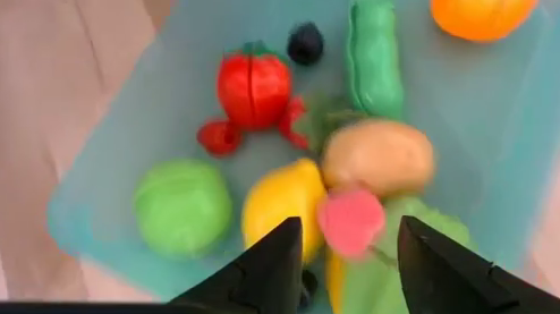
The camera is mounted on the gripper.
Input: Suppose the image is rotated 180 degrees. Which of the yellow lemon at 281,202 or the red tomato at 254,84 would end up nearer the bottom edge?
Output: The red tomato
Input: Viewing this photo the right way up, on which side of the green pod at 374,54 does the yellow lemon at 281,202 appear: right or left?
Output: Left
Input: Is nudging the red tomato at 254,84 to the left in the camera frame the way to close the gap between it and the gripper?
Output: No
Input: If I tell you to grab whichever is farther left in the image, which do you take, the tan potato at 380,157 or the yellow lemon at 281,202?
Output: The yellow lemon
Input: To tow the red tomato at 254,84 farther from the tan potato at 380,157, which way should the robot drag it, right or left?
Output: Left
